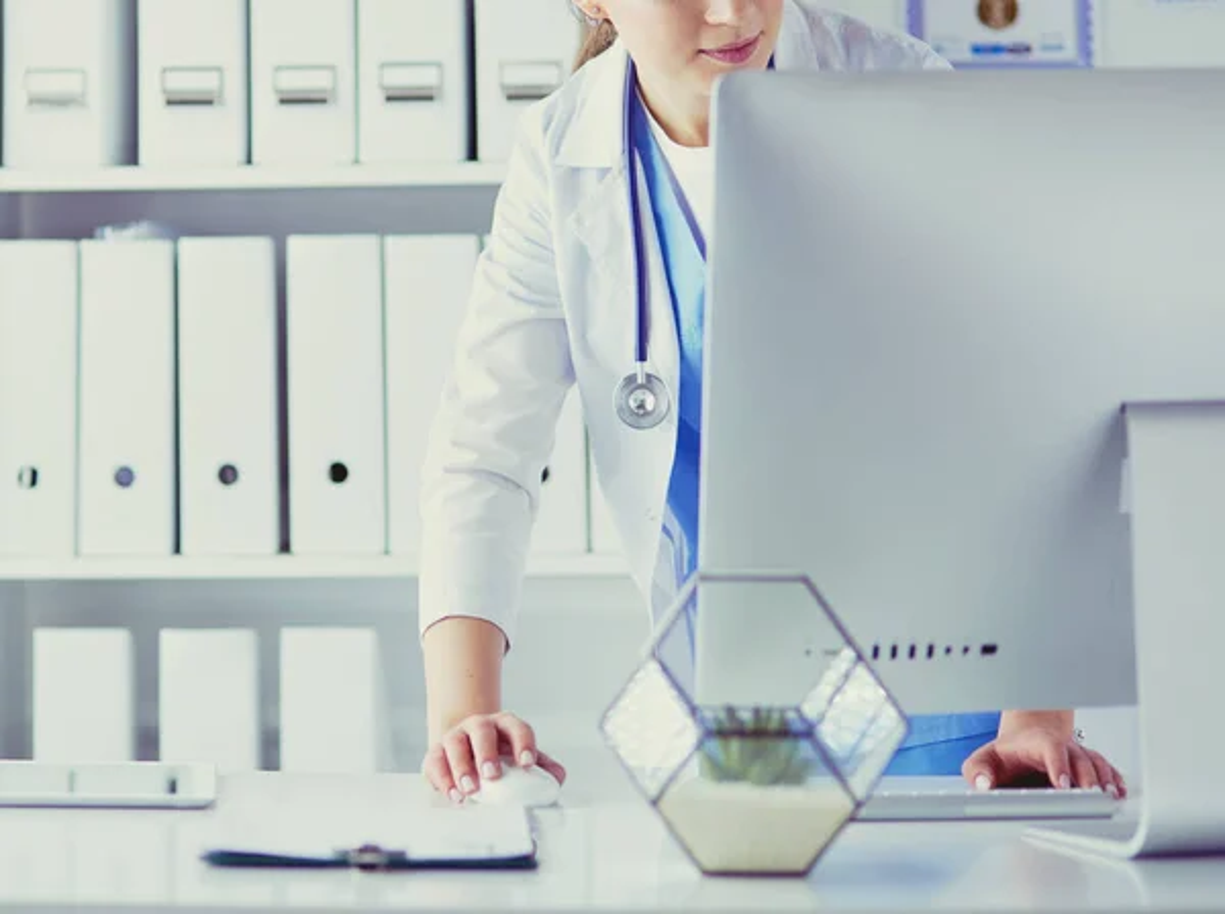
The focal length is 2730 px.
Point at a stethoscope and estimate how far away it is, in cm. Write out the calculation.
Position in the image: (642, 380)
Opposite edges: (629, 62), (642, 429)
Span in pixels = √((642 − 629)² + (429 − 62)²) = 367 px
Real span ≈ 30.6 cm
Distance from the camera = focal length × real span ÷ span in pixels = 2730 × 30.6 ÷ 367 = 227.6 cm
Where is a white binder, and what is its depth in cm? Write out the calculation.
Position in the image: (335, 394)
Opposite edges: (335, 239), (339, 553)
Span in pixels = √((339 − 335)² + (553 − 239)²) = 314 px
Real span ≈ 34.3 cm
Distance from the camera = focal length × real span ÷ span in pixels = 2730 × 34.3 ÷ 314 = 298.2 cm
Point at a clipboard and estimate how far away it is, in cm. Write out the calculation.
Position in the image: (384, 843)
Opposite edges: (201, 855), (535, 839)
Span in pixels = √((535 − 201)² + (855 − 839)²) = 334 px
Real span ≈ 21.6 cm
Distance from the camera = focal length × real span ÷ span in pixels = 2730 × 21.6 ÷ 334 = 176.6 cm
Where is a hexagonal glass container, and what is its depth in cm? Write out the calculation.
Position in the image: (752, 725)
Opposite edges: (731, 578), (776, 872)
Span in pixels = √((776 − 731)² + (872 − 578)²) = 297 px
Real span ≈ 18.0 cm
Distance from the camera = focal length × real span ÷ span in pixels = 2730 × 18.0 ÷ 297 = 165.5 cm
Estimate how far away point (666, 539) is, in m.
2.375
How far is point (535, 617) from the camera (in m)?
3.405
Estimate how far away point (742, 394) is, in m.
1.665
